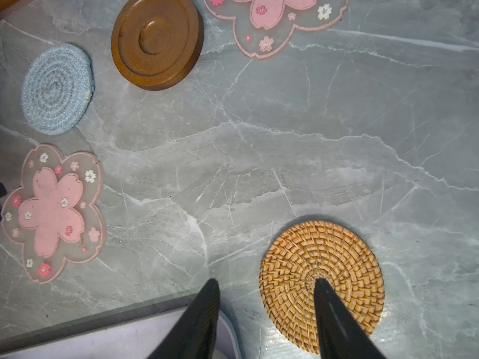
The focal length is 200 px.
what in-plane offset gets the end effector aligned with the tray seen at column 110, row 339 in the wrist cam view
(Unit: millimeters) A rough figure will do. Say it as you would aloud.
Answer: left by one hundred seventy millimetres, down by one hundred fifty-seven millimetres
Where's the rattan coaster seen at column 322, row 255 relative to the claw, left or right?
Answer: right
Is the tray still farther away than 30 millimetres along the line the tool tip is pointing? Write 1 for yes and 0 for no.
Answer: 1
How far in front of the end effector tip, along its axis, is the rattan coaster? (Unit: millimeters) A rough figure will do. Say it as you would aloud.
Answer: seventy-three millimetres
